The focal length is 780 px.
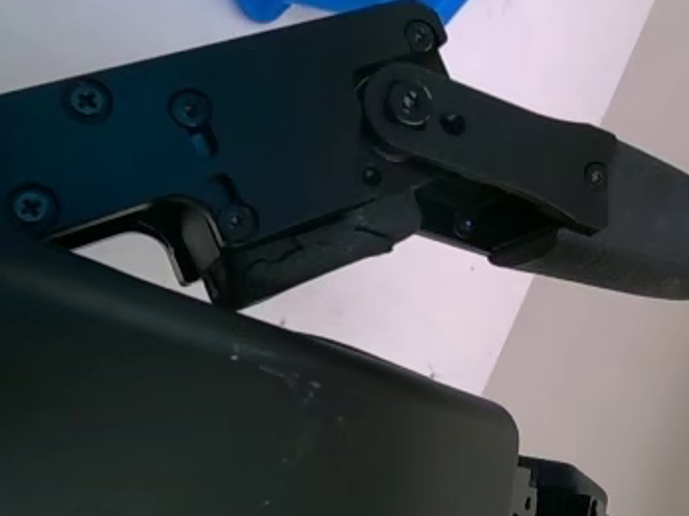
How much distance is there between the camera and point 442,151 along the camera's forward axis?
8.4 cm

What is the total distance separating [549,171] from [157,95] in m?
0.04

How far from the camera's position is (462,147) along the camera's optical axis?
0.278 ft

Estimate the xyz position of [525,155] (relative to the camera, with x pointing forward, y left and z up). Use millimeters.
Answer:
(88, -21, 12)

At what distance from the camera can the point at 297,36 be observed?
0.08 metres

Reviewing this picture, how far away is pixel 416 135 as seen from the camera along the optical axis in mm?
83

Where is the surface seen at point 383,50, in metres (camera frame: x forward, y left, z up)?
(0.085, -0.004, 0.023)

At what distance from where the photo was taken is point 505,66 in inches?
16.25

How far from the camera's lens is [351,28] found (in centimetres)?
8.4

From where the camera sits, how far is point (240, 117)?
3.05 inches

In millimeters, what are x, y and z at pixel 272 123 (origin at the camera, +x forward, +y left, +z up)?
(79, 7, 13)

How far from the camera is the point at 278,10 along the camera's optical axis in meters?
0.27

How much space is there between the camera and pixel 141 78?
75 mm

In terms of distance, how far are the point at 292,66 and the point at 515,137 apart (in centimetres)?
2.7
